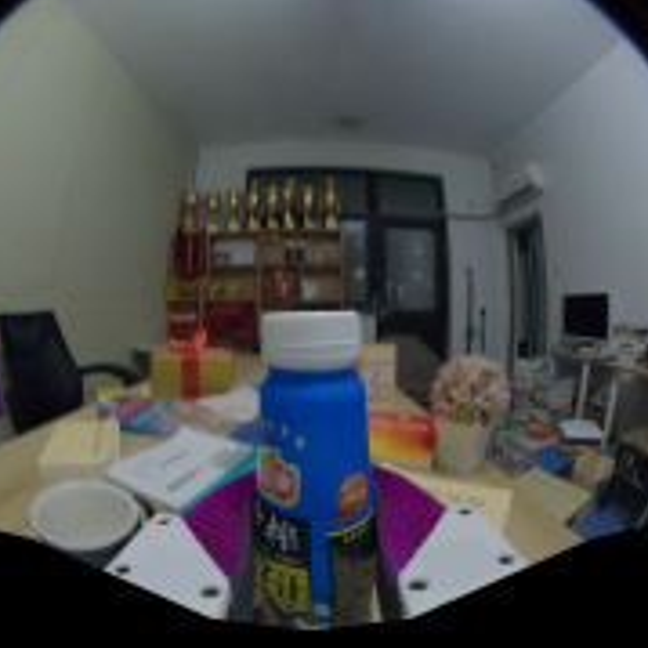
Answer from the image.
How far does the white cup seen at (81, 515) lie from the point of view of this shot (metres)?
0.13 m.
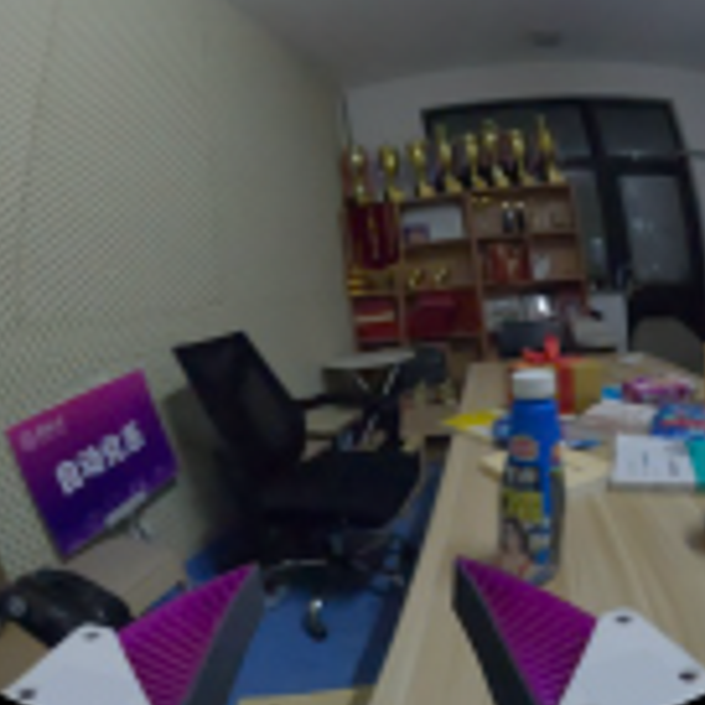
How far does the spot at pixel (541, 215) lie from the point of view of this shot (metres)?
3.18 m.
